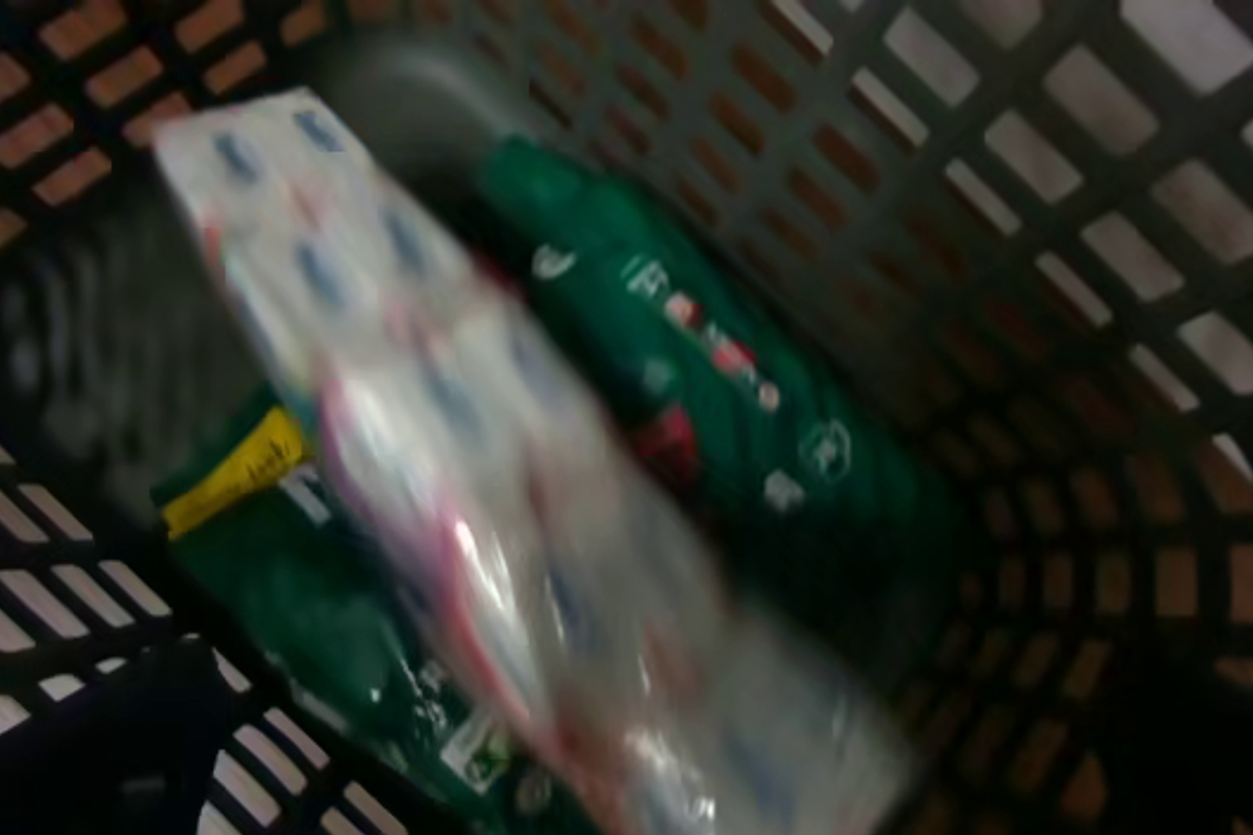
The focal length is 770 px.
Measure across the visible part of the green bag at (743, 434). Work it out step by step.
Actual span ~ 24.2 cm
Edge pixels: (479, 175), (938, 625)
Span in the image = sqrt((938 - 479)**2 + (625 - 175)**2) = 643 px
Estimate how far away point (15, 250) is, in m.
0.262
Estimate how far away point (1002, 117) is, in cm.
18.7
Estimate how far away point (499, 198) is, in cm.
29.1
